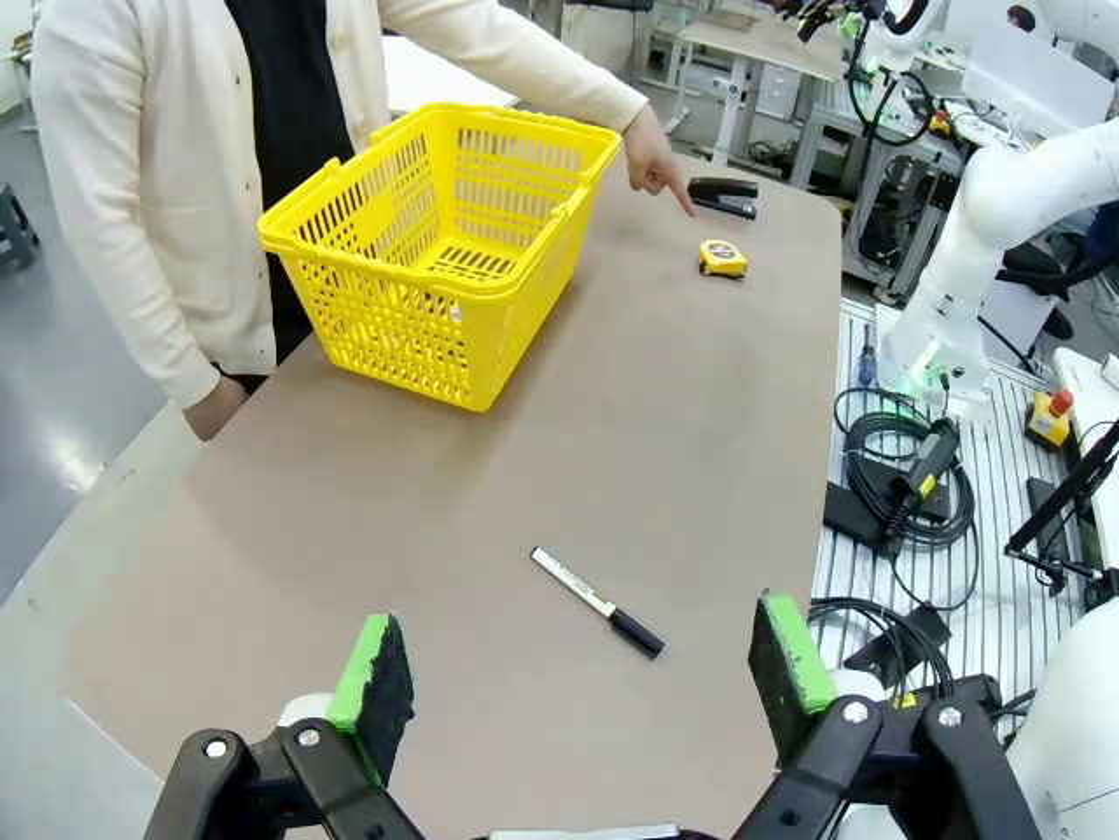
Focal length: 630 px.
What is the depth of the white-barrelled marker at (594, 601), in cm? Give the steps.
Physical size ≈ 13.6 cm
Endpoints: (532, 553), (659, 652)
Size in the image = √((659 − 532)² + (652 − 553)²) = 161 px
Distance from the camera = focal length × physical size / size in the image = 630 × 13.6 / 161 = 53.2 cm
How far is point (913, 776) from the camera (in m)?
0.084
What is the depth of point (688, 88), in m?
3.447
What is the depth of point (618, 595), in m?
0.519
